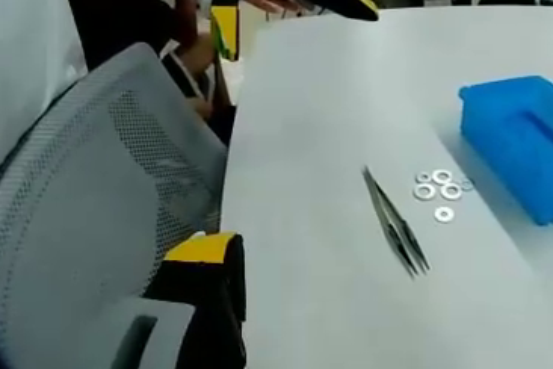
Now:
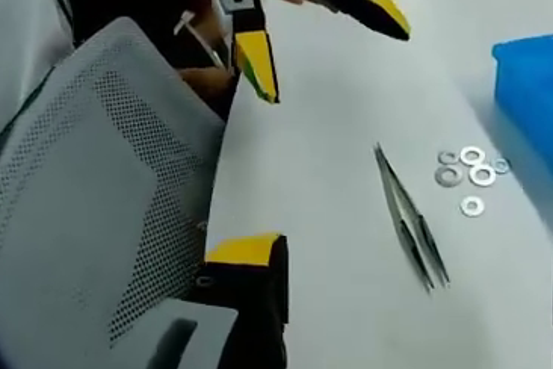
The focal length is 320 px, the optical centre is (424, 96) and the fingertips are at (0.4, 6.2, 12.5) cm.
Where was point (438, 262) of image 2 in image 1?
[420, 255]
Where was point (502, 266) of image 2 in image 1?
[469, 259]
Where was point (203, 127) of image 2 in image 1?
[209, 151]
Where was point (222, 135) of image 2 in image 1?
[226, 160]
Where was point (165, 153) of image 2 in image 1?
[175, 170]
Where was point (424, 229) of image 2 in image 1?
[407, 231]
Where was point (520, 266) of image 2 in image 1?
[484, 260]
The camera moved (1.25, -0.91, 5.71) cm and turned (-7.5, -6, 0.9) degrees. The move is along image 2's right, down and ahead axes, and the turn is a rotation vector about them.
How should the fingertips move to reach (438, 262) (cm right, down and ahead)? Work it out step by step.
Same point in image 1: (420, 255)
Lens distortion: significant, but it mostly cancels in the depth
With the camera's turn undone = (420, 255) rotated by (7.5, 6, -0.9) degrees = (455, 206)
Parallax in y = 206 - 262 = -56 px
Pixels from centre = 206 - 96 = 110 px
Depth = (focal length · move down - pixels from centre · move ahead) / parallax = (320 · (-0.91) - 110 · 5.71) / (-56) = (-291.2 - 628.1) / (-56) = -919.3 / (-56) = 16.4 cm
Right of the camera ≈ 0.8 cm
Down from the camera ≈ 9.4 cm
From the fingertips = (right, down, depth) - fingertips = (0.8, 9.4, 16.4) - (0.4, 6.2, 12.5) = (0.4, 3.2, 3.9) cm
If I closed now, would that point be between the fingertips? no
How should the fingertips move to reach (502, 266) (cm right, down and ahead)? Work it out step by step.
Same point in image 1: (469, 259)
Lens distortion: significant, but it mostly cancels in the depth
With the camera's turn undone = (469, 259) rotated by (7.5, 6, -0.9) degrees = (503, 211)
Parallax in y = 211 - 266 = -55 px
Pixels from centre = 211 - 96 = 115 px
Depth = (focal length · move down - pixels from centre · move ahead) / parallax = (320 · (-0.91) - 115 · 5.71) / (-55) = (-291.2 - 656.65) / (-55) = -947.85 / (-55) = 17.2 cm
Right of the camera ≈ 4.8 cm
Down from the camera ≈ 10.4 cm
From the fingertips = (right, down, depth) - fingertips = (4.8, 10.4, 17.2) - (0.4, 6.2, 12.5) = (4.4, 4.2, 4.7) cm
If I closed now, would that point be between the fingertips? no
